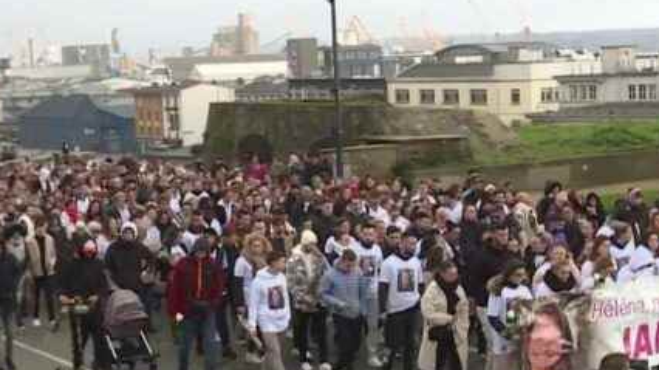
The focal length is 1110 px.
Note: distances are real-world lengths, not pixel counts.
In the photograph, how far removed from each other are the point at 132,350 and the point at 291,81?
5351 cm

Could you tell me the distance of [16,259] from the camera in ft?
46.5

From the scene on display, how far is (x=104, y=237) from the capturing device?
15.7 meters

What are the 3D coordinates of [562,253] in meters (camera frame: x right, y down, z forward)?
(2.39, 0.70, 11.53)

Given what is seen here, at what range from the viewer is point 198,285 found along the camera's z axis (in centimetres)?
1249

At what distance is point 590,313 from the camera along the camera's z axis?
37.6 feet

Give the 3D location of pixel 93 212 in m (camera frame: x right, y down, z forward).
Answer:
(-3.81, 0.45, 17.77)

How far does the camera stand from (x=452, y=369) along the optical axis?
38.9 ft

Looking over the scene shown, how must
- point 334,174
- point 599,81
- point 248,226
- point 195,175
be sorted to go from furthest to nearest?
point 599,81 > point 334,174 > point 195,175 > point 248,226

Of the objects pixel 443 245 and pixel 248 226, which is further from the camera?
pixel 248 226

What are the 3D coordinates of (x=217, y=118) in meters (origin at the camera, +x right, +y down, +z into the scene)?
(-4.55, -2.70, 44.80)

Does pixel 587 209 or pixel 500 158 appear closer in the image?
pixel 587 209

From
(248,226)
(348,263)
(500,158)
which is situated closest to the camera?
(348,263)

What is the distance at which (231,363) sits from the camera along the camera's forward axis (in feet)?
46.0

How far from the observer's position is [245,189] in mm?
19706

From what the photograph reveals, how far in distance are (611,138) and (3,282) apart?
2769 centimetres

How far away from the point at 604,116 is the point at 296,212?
49.6 metres

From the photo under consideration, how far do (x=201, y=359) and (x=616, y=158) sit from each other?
23109 mm

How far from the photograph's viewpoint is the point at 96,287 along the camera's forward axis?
12.7 meters

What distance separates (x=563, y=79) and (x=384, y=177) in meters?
46.9

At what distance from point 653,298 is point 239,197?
27.8 feet

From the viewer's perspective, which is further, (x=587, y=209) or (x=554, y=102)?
(x=554, y=102)

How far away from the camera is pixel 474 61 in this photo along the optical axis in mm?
78475
